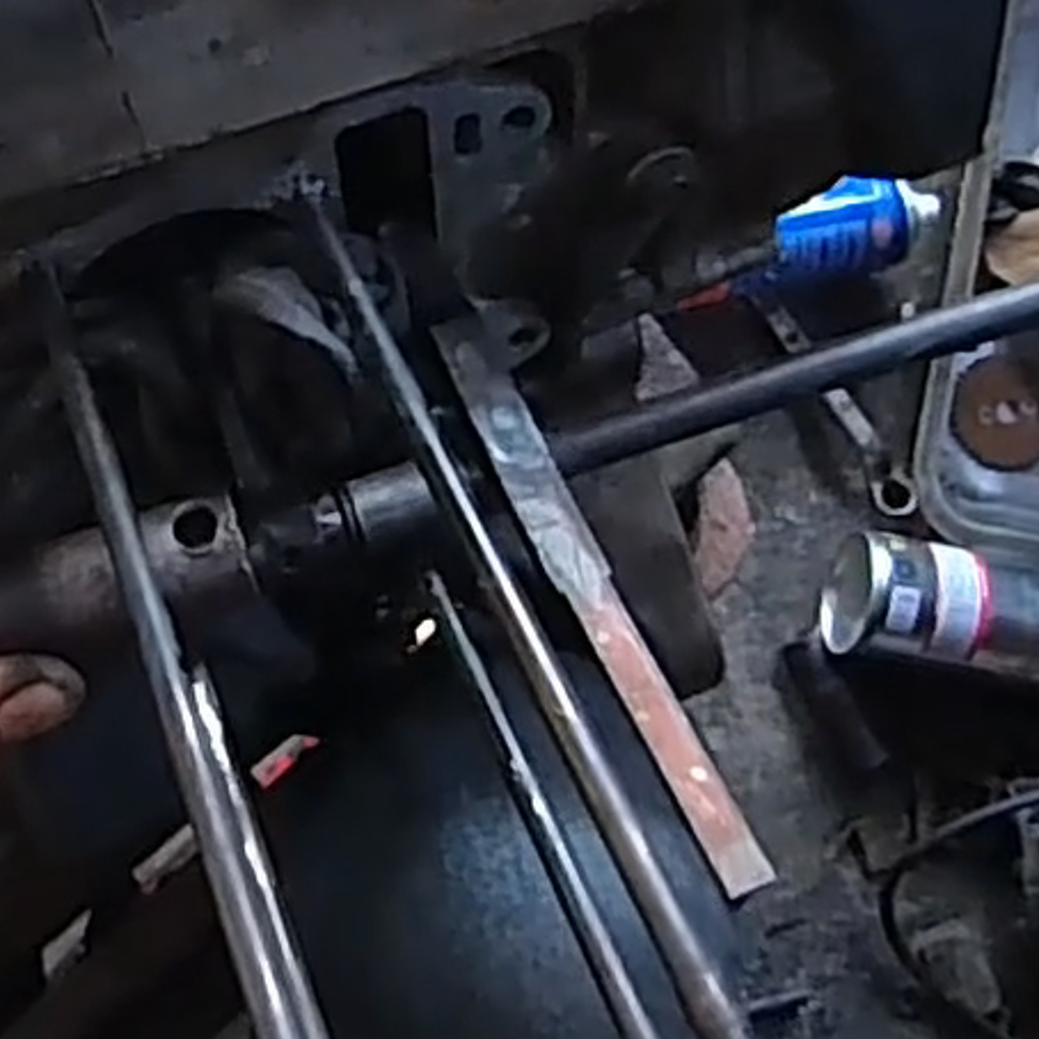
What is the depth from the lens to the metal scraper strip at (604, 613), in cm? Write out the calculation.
Edge pixels: (446, 323), (751, 895)
True span parallel to the image plane ~ 11.1 cm
Span in pixels = sqrt((751 - 446)**2 + (895 - 323)**2) = 648 px
Focal length ~ 1440 px
Distance = focal length * true span / span in pixels = 1440 * 11.1 / 648 = 24.7 cm
